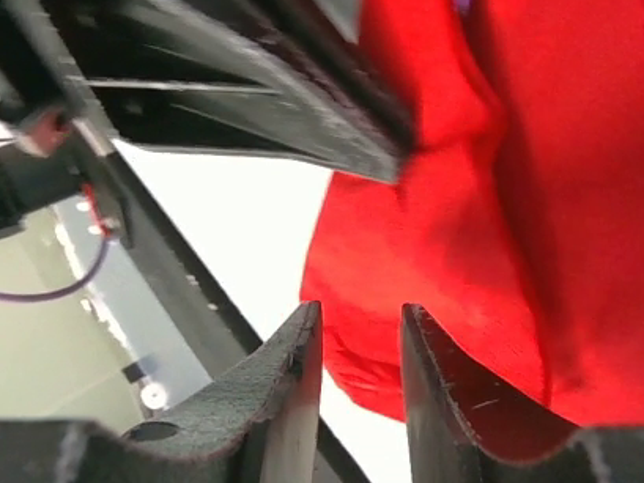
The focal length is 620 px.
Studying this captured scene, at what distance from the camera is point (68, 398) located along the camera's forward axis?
1.71 meters

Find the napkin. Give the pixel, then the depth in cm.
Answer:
(564, 175), 13.2 cm

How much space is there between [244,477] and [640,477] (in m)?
0.04

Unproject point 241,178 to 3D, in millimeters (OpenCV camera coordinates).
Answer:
(-37, -30, 294)

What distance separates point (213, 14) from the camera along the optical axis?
0.13 metres

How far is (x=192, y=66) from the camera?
0.15m

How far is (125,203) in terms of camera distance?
0.52 meters

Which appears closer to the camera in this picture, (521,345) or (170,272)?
(521,345)

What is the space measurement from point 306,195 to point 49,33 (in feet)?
0.38

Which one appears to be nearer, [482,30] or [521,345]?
[482,30]

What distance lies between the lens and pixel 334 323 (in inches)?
9.17

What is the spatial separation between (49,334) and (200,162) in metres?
1.42

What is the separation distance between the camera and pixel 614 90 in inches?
4.43

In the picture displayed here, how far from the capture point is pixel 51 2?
0.14m

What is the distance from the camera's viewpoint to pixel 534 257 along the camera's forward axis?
0.15 m

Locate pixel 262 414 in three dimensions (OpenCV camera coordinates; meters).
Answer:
(-0.008, 0.023, 0.082)

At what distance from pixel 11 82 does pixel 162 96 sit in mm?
37

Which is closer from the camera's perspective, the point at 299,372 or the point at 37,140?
the point at 299,372
